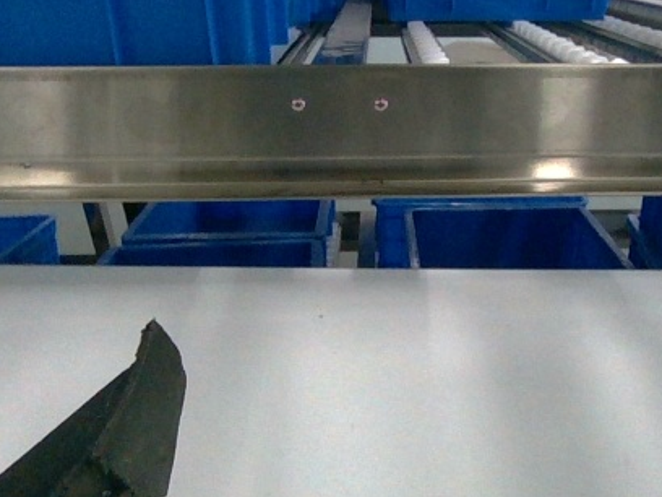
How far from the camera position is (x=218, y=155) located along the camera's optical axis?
0.478 metres

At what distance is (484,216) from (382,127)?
78.9cm

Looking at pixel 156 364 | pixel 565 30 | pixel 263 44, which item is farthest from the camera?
pixel 565 30

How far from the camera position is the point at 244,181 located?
489mm

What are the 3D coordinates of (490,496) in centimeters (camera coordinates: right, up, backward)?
(9.1, -14.1, -37.1)

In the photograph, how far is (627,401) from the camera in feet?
1.386

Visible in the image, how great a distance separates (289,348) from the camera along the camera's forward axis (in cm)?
48.5

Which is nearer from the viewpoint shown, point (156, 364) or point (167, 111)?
point (156, 364)

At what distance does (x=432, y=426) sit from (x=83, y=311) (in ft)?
0.947

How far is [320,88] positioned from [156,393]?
38.3 cm

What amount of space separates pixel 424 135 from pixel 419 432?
0.205 metres

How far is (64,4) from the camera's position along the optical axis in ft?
1.478

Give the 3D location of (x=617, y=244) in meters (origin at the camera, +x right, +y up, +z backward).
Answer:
(0.504, 0.006, -1.111)

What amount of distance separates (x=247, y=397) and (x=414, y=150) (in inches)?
8.14

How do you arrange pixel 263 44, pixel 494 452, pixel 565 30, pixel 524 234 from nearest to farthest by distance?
pixel 494 452 < pixel 263 44 < pixel 565 30 < pixel 524 234

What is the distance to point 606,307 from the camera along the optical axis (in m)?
0.504

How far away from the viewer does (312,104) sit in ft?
1.500

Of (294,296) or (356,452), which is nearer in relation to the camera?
(356,452)

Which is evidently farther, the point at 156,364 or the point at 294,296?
the point at 294,296

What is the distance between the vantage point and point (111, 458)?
81 mm

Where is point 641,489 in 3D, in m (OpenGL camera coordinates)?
(0.178, -0.139, -0.366)

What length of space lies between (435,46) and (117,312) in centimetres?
42.6

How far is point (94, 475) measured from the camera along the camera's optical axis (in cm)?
7.9
